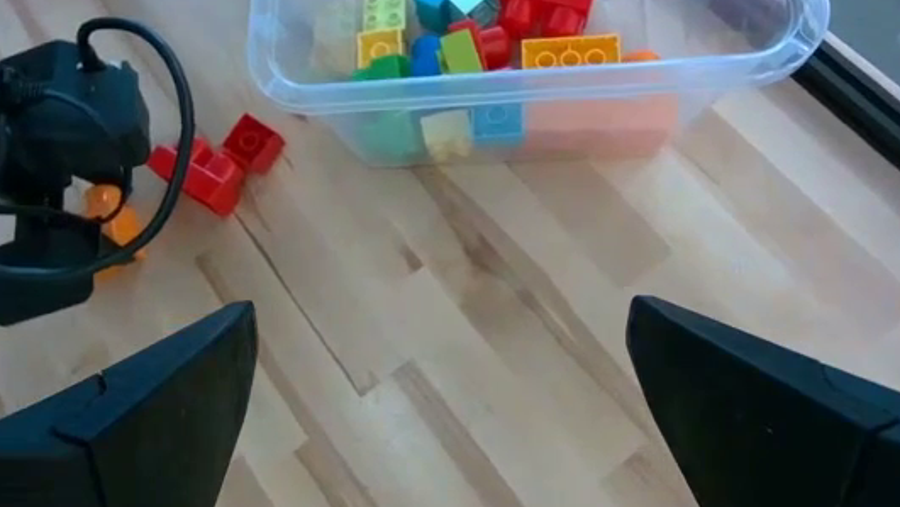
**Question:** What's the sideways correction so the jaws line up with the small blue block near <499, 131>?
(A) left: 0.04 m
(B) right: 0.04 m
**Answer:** B

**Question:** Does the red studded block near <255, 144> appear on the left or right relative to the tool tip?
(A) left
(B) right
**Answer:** A

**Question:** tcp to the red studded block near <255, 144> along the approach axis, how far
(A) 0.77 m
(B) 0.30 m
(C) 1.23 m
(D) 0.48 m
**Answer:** B

